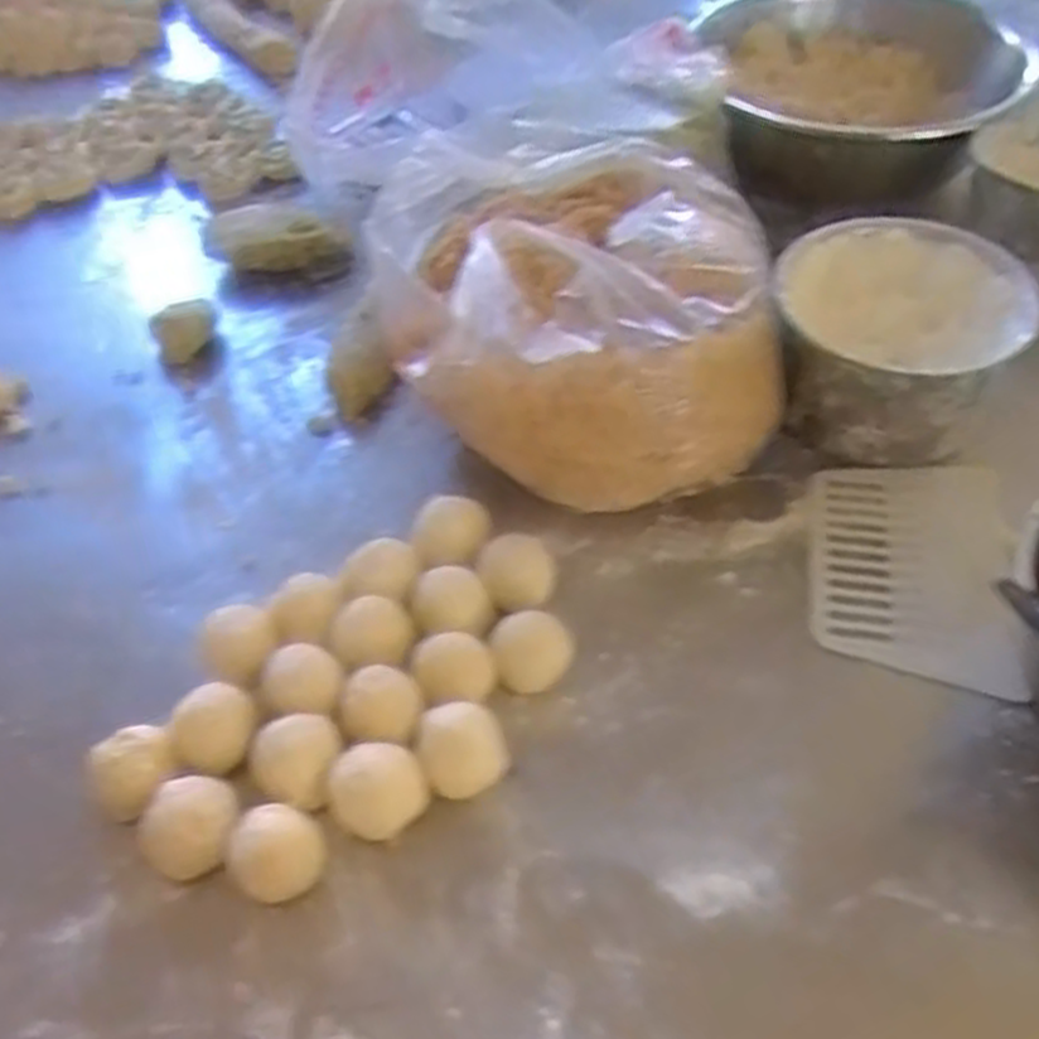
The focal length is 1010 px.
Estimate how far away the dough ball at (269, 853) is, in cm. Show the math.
Edges: (225, 853), (327, 853)
Actual size ≈ 4.8 cm
Size in the image = 327 − 225 = 102 px
Depth = focal length × actual size ÷ size in the image = 1010 × 4.8 ÷ 102 = 47.5 cm
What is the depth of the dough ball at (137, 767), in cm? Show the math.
Edges: (131, 725), (131, 822)
Actual size ≈ 4.8 cm
Size in the image = 822 − 725 = 97 px
Depth = focal length × actual size ÷ size in the image = 1010 × 4.8 ÷ 97 = 50.0 cm
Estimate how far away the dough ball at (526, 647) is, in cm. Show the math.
Edges: (491, 650), (575, 650)
Actual size ≈ 4.6 cm
Size in the image = 575 − 491 = 84 px
Depth = focal length × actual size ÷ size in the image = 1010 × 4.6 ÷ 84 = 55.3 cm
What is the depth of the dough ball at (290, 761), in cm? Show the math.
Edges: (302, 712), (302, 810)
Actual size ≈ 4.8 cm
Size in the image = 810 − 712 = 98 px
Depth = focal length × actual size ÷ size in the image = 1010 × 4.8 ÷ 98 = 49.5 cm
